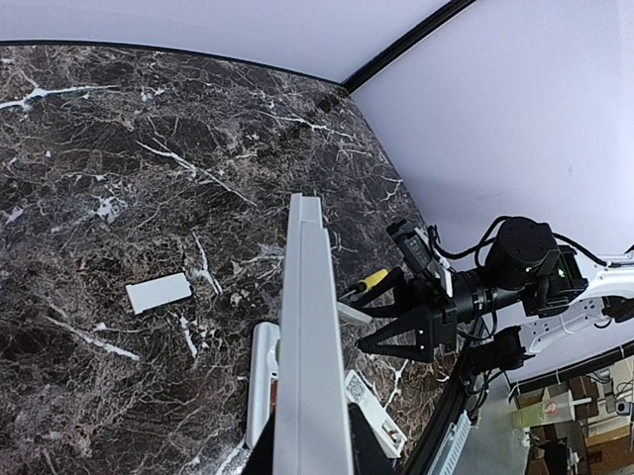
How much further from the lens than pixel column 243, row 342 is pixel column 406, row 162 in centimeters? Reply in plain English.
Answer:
Around 56.4 cm, I think.
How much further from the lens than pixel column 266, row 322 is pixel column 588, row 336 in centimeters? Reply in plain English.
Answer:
Around 30.8 cm, I think.
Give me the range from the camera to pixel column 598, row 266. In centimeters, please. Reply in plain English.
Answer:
It's 33.5 cm away.
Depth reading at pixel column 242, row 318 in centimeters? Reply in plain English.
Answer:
Its depth is about 34.1 cm.
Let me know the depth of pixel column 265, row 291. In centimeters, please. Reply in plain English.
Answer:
Roughly 37.9 cm from the viewpoint.
